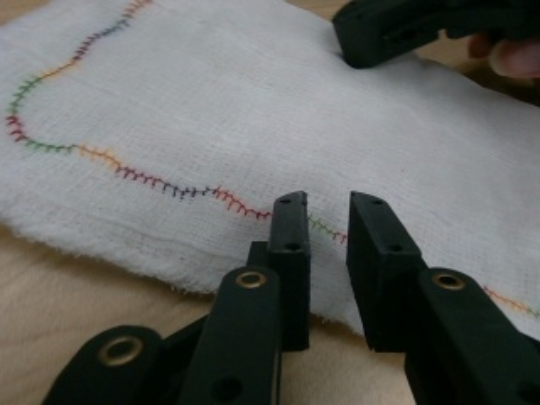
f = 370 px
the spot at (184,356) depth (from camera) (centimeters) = 6.4
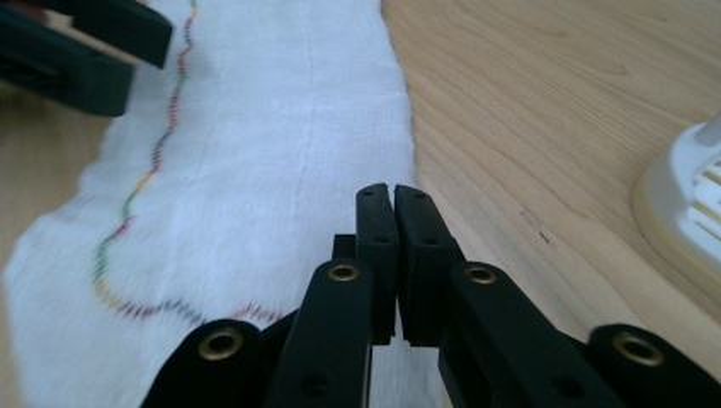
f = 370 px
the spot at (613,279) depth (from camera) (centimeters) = 13.6
